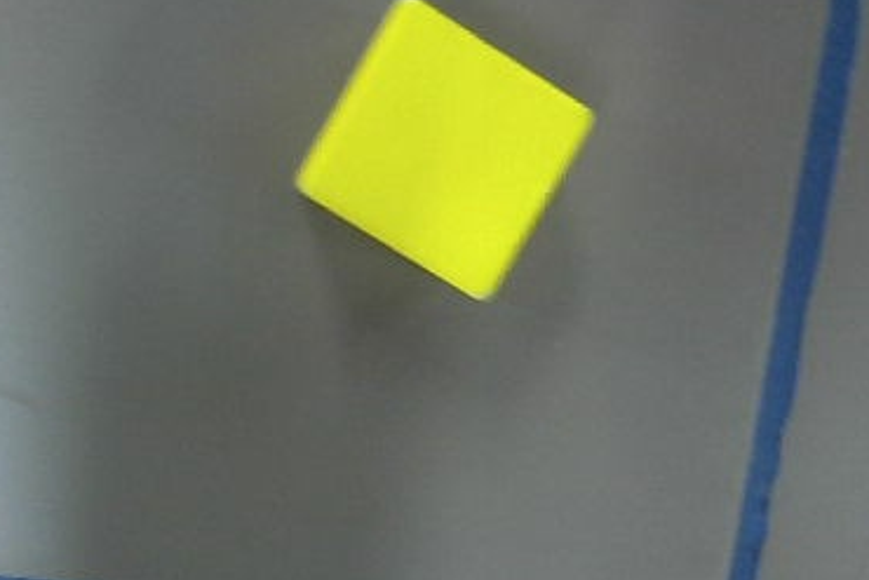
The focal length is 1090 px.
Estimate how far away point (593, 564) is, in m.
0.34
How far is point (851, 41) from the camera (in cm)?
31.8
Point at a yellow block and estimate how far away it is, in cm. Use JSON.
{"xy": [445, 149], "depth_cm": 27.1}
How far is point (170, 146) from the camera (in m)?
0.31
